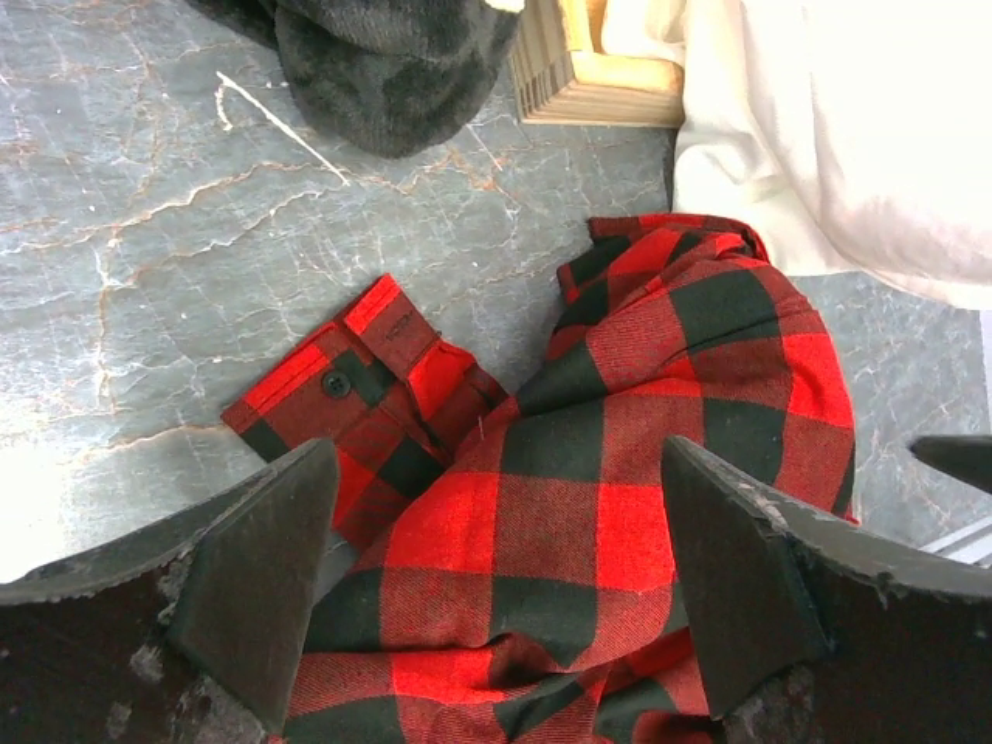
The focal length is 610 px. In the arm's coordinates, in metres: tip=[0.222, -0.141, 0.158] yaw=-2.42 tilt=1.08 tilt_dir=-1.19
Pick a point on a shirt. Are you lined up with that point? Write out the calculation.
Shirt: at (507, 608)
Where the gripper would land if lowered vertically: (327, 442)
Gap right in the image ≈ 0.043 m
Gap up in the image ≈ -0.059 m
Image right, in the arm's axes = (cos(yaw), sin(yaw)) = (cos(-2.42), sin(-2.42)) = (-0.751, -0.661)
Image up, in the arm's axes = (-sin(yaw), cos(yaw)) = (0.661, -0.751)
Move = gap right · image right + gap up · image up = 0.043 · (-0.751, -0.661) + (-0.059) · (0.661, -0.751) = (-0.071, 0.016) m
Target = tip + move = (0.222, -0.141) + (-0.071, 0.016) = (0.151, -0.125) m
Length of the move = √((-0.071)² + 0.016²) = 0.073 m
Lined up (within 0.02 m)? 0.073 ≥ 0.02, so no
